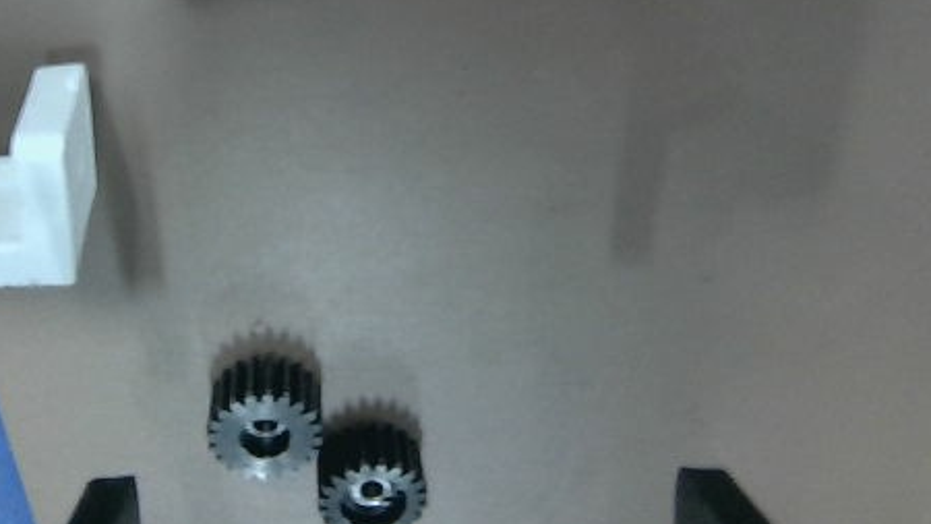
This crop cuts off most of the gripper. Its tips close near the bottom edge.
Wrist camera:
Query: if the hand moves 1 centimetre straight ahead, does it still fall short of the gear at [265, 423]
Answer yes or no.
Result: yes
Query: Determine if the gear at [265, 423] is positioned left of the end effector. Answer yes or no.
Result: yes
